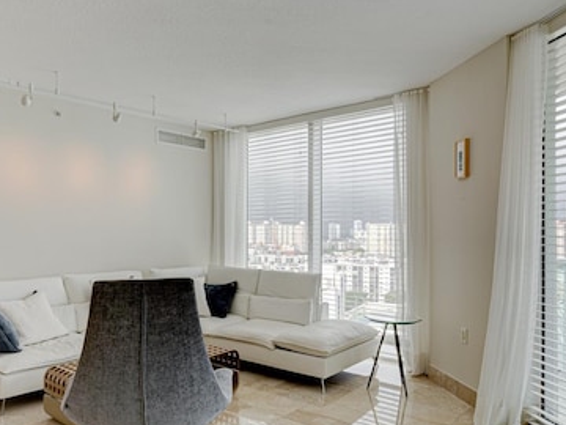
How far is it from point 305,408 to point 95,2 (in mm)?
3043

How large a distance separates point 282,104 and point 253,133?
1.08m

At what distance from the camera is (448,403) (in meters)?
3.64

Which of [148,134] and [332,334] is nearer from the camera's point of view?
[332,334]

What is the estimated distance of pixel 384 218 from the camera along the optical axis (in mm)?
4890

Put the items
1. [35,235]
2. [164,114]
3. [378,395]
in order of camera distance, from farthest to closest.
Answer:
[164,114] → [35,235] → [378,395]

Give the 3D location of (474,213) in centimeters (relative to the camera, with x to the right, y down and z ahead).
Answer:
(146, 1, 368)

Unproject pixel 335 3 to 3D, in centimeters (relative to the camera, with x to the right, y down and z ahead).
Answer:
(30, -119, 279)

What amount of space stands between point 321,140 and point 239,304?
80.6 inches

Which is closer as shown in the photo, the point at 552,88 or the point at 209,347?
the point at 552,88

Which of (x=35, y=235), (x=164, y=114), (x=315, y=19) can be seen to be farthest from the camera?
(x=164, y=114)

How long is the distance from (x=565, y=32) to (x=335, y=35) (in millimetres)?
1398

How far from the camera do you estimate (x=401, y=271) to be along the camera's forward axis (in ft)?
15.1

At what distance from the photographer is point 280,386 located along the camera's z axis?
4072 mm

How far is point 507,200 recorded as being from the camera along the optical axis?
10.3 ft

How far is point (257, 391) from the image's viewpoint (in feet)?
12.9

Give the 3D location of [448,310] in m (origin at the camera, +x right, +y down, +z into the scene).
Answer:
(1.40, 0.84, 4.04)

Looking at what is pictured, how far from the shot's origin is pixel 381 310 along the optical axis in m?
4.84

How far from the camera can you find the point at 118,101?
489 cm

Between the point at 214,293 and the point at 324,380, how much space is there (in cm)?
160

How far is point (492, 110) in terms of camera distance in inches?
137

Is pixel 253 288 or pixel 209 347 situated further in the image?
pixel 253 288

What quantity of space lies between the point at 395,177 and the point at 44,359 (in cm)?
342
